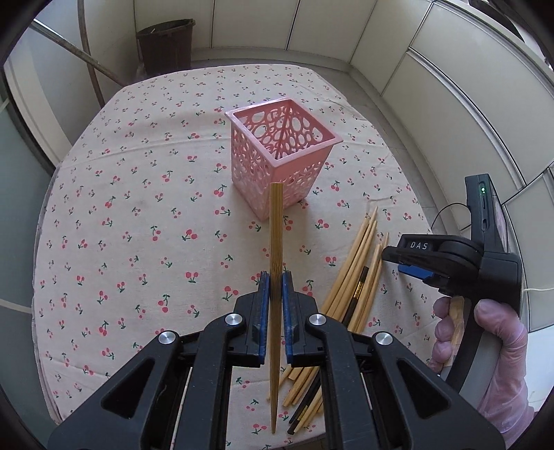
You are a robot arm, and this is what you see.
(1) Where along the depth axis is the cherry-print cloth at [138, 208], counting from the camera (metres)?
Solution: 0.218 metres.
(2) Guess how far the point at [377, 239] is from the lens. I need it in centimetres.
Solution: 25.9 centimetres.
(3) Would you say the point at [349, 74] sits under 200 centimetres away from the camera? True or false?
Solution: True.
